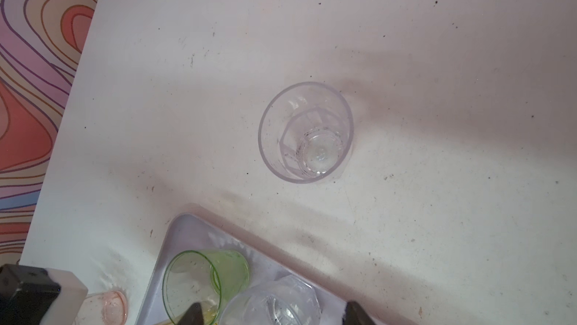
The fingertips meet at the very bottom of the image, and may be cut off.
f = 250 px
The estimated depth of the tray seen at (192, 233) from the camera is 34.9 centimetres.
To center on the tray, the arm must translate left.
